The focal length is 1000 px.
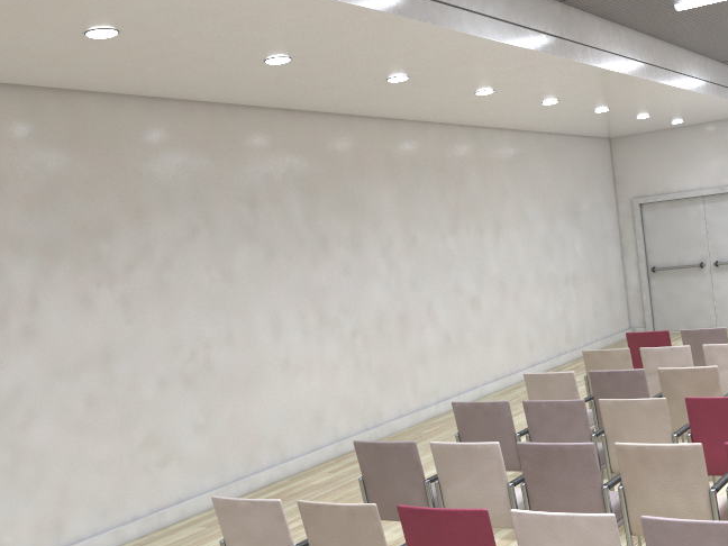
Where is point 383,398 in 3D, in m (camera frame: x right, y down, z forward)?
(0.22, 1.38, 10.90)

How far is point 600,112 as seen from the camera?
1331 cm

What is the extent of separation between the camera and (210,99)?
28.9ft

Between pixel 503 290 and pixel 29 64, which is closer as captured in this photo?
pixel 29 64

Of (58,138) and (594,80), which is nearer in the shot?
(58,138)

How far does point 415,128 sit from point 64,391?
5.94m

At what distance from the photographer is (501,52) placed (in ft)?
26.7

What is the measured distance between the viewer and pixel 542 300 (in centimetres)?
1455

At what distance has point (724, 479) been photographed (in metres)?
4.99

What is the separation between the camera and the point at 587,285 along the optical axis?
16034mm

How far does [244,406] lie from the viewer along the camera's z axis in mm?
9036

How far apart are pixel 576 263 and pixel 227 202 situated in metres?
8.13

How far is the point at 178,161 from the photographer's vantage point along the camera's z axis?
8.62m

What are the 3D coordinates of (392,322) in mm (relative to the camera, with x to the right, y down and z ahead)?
(324, 563, 11184)

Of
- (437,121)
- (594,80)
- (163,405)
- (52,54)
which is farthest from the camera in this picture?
(437,121)

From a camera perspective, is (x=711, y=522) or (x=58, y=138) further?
(x=58, y=138)

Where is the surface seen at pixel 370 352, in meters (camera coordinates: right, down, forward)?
(0.07, 0.86, 10.76)

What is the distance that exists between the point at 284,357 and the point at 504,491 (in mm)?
4386

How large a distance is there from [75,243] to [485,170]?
277 inches

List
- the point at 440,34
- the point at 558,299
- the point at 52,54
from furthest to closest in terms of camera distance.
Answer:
1. the point at 558,299
2. the point at 440,34
3. the point at 52,54

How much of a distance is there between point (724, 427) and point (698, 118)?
422 inches

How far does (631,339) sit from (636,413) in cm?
391

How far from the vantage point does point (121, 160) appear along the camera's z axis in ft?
26.6
